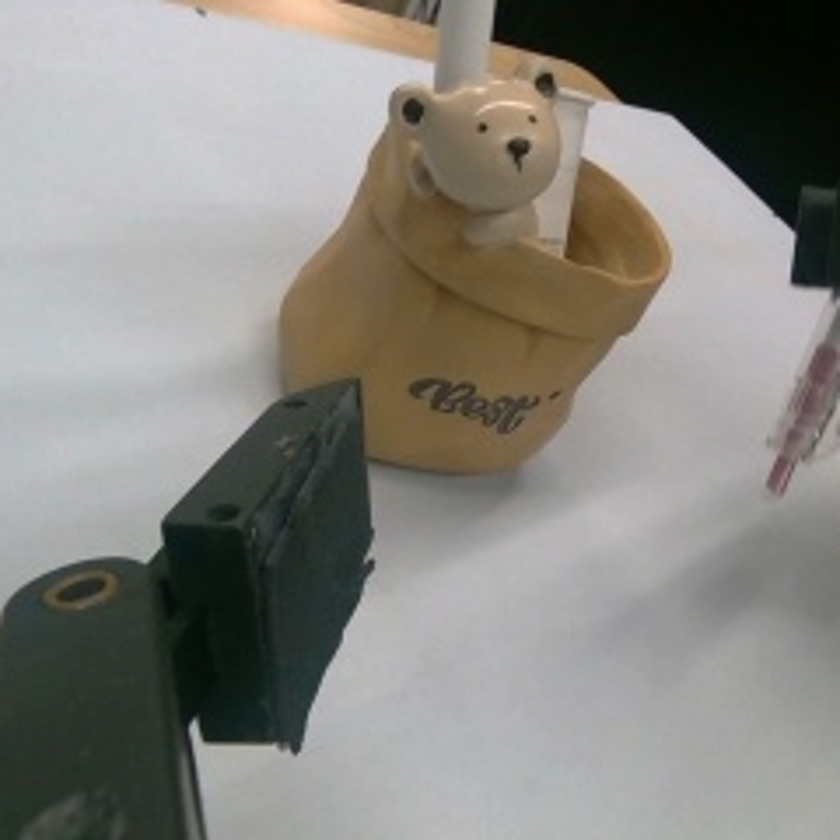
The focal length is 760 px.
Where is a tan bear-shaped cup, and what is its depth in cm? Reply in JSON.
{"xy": [470, 323], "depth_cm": 17.1}
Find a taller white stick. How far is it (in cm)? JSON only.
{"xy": [460, 43], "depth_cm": 17.5}
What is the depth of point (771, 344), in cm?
40.5
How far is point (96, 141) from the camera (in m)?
0.237
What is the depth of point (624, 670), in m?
0.197
